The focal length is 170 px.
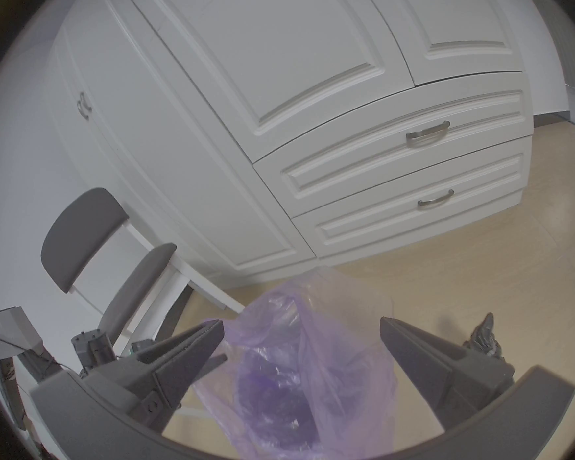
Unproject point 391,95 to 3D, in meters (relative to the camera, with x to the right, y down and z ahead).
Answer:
(0.198, -0.267, 0.248)

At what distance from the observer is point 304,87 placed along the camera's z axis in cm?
27.5

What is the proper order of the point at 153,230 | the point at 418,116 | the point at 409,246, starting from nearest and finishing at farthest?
the point at 418,116, the point at 409,246, the point at 153,230

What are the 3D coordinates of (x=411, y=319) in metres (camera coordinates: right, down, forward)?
(0.313, 0.225, 0.336)

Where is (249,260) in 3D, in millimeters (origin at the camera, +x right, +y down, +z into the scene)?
(-151, 119, 658)

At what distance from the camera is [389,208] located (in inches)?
16.06

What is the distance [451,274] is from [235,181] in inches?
25.41

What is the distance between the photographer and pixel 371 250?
52.4cm

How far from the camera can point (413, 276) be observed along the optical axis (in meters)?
0.413

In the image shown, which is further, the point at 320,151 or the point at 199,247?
the point at 199,247

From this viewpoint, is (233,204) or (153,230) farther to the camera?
(153,230)

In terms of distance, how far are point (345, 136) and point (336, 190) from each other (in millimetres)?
131

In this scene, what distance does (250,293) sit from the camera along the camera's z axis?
760mm

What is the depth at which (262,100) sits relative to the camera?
0.991 ft

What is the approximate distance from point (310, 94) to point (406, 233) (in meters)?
0.465

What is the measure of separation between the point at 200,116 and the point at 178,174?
19.0cm

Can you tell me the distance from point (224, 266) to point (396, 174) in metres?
0.708

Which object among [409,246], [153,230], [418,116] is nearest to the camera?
[418,116]

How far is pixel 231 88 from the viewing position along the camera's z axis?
11.40 inches

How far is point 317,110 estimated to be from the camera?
29.9cm

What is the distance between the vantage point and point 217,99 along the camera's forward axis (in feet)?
1.002

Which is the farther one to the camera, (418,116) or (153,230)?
(153,230)

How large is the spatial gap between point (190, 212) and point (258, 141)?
346 mm
